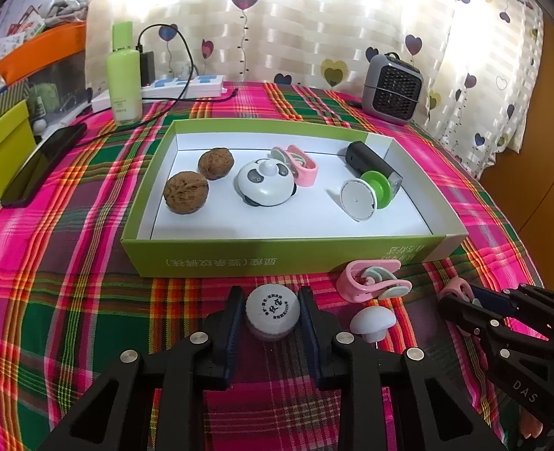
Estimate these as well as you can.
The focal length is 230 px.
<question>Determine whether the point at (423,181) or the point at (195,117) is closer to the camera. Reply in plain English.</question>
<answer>The point at (423,181) sits closer.</answer>
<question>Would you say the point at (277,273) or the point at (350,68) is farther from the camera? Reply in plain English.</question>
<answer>The point at (350,68) is the more distant one.</answer>
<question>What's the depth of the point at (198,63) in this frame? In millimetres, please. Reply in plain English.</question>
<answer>About 410 millimetres.</answer>
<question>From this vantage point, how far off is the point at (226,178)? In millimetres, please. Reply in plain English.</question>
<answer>It's roughly 193 millimetres from the lens.</answer>
